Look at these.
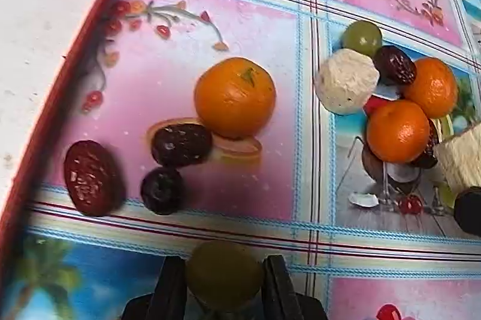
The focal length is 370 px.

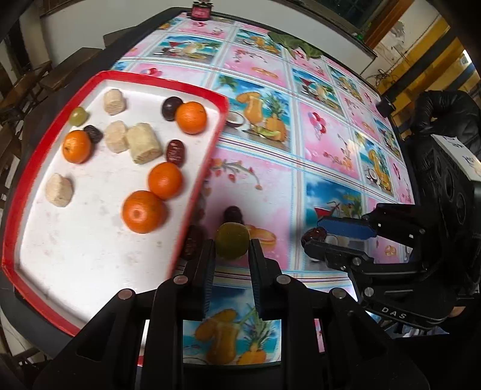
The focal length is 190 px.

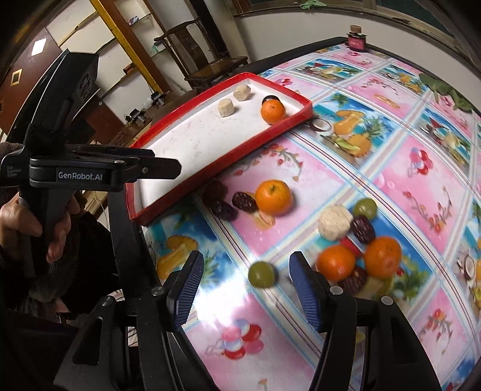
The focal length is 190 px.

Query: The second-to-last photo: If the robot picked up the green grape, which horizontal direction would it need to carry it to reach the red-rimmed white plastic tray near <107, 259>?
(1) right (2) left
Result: (2) left
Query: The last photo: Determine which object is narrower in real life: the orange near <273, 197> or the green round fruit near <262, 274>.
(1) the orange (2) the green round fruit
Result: (2) the green round fruit
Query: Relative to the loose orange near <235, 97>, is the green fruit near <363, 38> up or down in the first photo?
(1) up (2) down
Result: (1) up
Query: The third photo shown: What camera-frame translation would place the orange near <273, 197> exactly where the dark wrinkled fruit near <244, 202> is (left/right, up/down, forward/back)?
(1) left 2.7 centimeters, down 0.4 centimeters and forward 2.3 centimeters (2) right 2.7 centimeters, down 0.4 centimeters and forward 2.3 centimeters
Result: (1) left 2.7 centimeters, down 0.4 centimeters and forward 2.3 centimeters
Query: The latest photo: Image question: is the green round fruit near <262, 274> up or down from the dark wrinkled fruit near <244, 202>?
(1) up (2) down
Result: (2) down
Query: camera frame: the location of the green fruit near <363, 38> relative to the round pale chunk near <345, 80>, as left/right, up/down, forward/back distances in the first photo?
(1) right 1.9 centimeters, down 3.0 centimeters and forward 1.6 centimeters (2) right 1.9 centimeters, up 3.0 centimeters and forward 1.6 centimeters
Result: (2) right 1.9 centimeters, up 3.0 centimeters and forward 1.6 centimeters
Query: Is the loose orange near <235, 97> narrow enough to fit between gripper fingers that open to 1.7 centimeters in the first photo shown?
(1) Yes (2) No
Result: (2) No
